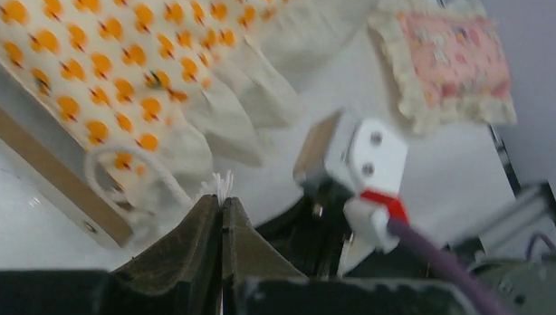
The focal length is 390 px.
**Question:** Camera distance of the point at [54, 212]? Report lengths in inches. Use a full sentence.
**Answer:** The point at [54, 212] has a depth from the camera of 12.9 inches.

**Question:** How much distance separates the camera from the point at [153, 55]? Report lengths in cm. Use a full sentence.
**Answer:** The estimated depth of the point at [153, 55] from the camera is 24.4 centimeters.

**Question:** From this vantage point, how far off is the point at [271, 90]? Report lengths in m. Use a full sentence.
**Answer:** From where the picture was taken, the point at [271, 90] is about 0.308 meters away.

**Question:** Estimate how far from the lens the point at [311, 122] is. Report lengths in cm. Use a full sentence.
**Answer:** The distance from the camera to the point at [311, 122] is 48.9 centimeters.

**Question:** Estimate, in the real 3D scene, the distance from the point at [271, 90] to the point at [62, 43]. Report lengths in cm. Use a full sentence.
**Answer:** The point at [271, 90] and the point at [62, 43] are 15.1 centimeters apart.

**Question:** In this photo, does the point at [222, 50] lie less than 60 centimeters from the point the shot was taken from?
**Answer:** Yes

